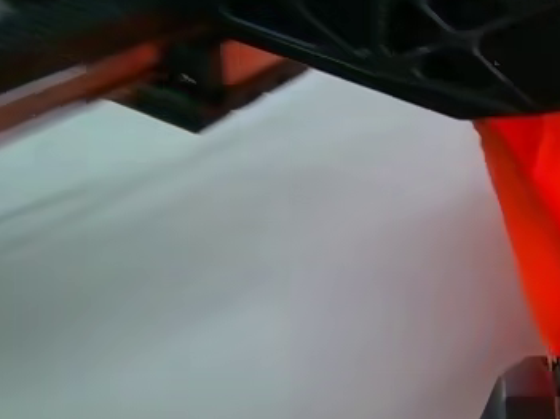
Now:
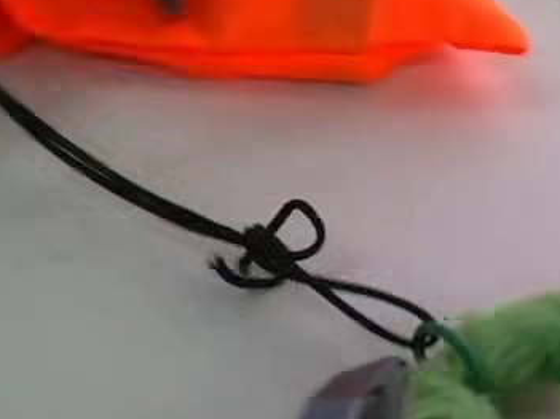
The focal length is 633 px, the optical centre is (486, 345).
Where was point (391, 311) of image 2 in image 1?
out of view
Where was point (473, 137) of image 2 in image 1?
out of view
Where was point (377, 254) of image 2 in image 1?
out of view
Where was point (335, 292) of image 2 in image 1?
out of view
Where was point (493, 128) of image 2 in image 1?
out of view
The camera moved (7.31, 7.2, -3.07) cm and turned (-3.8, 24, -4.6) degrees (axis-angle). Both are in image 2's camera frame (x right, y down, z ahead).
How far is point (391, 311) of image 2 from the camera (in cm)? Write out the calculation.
In image 1: out of view, so can't triangulate
Depth ~ 15.7 cm
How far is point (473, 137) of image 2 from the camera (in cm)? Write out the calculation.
In image 1: out of view, so can't triangulate
Depth ~ 21.4 cm
